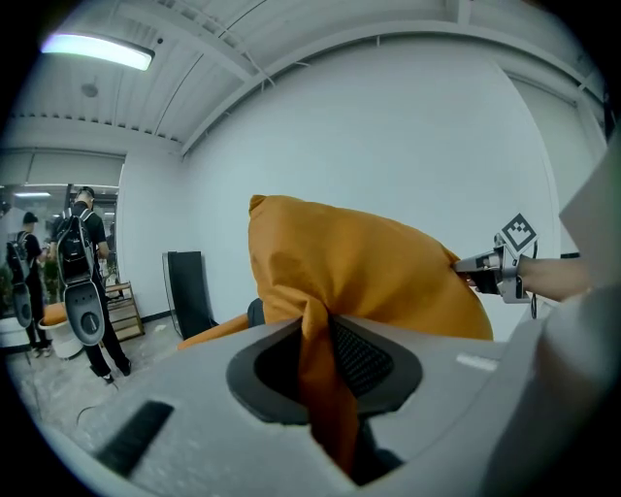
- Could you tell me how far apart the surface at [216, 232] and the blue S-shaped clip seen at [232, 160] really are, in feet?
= Not in this picture.
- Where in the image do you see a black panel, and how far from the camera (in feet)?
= [189, 292], 4.3 ft
